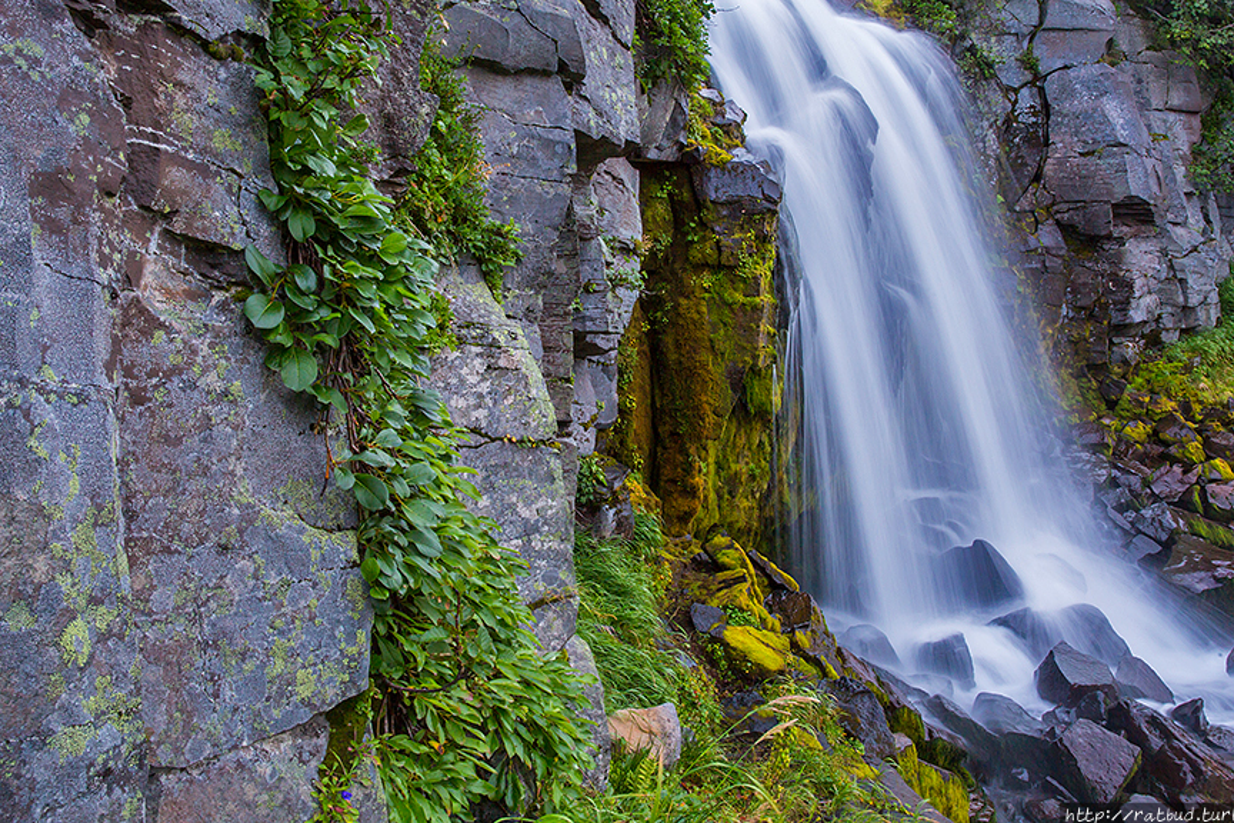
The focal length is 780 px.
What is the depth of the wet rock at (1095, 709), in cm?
671.1
